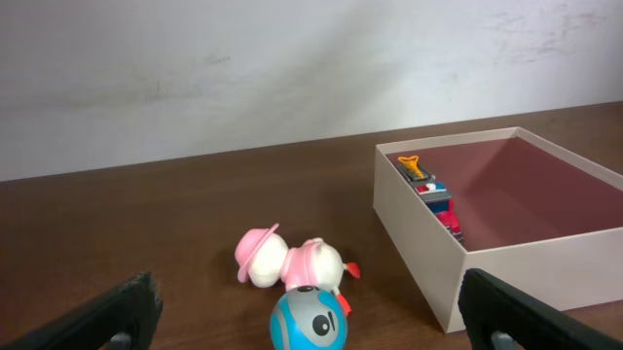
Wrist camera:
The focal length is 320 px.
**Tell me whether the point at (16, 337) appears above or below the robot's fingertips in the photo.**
In the photo, the point at (16, 337) is below the robot's fingertips.

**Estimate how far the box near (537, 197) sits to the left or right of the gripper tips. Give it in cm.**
Should be 27 centimeters right.

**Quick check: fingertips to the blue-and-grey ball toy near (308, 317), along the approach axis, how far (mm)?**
83 millimeters more.

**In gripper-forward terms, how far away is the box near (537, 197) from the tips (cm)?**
25 centimeters forward.

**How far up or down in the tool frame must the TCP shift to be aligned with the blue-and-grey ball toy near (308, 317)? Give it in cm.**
Move the gripper 11 centimeters down.

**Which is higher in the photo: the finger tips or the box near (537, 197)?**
The box near (537, 197) is higher in the photo.

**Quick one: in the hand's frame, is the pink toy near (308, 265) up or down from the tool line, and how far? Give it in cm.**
It's 13 centimeters down in the gripper's frame.

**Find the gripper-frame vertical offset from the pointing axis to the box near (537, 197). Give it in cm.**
Go 12 centimeters down.

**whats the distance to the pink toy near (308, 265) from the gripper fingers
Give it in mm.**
approx 195 millimeters

